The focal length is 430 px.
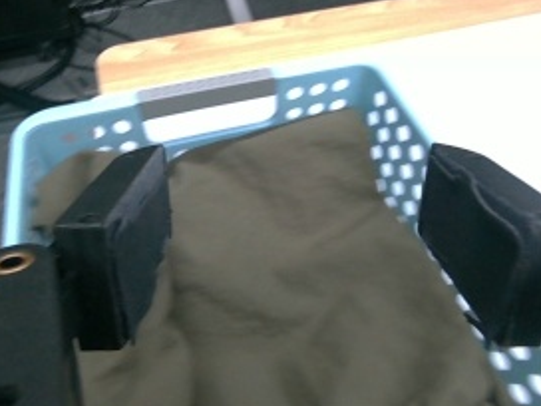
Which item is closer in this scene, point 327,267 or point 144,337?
point 144,337

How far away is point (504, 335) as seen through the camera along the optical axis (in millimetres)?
79

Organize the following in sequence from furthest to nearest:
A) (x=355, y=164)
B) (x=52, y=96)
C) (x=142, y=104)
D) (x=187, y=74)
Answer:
(x=52, y=96) > (x=187, y=74) > (x=355, y=164) > (x=142, y=104)

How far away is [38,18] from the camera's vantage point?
1370 mm

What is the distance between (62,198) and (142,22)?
1.570m

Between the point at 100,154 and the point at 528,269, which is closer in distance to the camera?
the point at 528,269

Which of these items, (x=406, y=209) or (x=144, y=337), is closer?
(x=144, y=337)

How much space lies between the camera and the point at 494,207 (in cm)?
8.1

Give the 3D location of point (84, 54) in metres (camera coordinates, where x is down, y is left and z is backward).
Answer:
(-0.520, 0.652, -1.479)

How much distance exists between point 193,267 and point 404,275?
0.378ft

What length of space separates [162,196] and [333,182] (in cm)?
17.4

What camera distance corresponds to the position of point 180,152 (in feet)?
0.887

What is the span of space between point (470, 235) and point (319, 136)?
184 mm

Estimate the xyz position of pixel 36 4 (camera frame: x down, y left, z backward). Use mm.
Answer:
(-633, 748, -1338)

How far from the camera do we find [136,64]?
0.415m

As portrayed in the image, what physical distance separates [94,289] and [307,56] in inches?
15.24

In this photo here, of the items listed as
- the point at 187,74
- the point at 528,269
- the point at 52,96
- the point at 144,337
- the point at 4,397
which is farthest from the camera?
the point at 52,96

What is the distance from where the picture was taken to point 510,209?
77 millimetres

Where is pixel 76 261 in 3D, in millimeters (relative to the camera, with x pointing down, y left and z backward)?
(10, 33, -74)

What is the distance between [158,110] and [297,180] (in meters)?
0.092

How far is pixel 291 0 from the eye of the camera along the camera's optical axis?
1.672 meters

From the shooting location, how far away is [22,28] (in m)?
1.370

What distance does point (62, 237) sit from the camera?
73 mm
